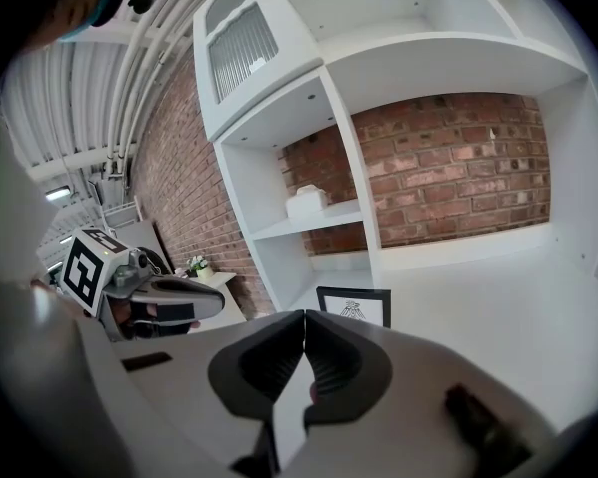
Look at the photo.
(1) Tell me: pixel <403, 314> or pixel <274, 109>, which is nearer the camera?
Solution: Pixel <274, 109>.
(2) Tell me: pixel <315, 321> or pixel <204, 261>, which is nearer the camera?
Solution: Pixel <315, 321>.
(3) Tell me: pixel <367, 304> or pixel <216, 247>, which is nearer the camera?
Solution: Pixel <367, 304>.
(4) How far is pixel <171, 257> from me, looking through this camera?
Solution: 1692 mm.
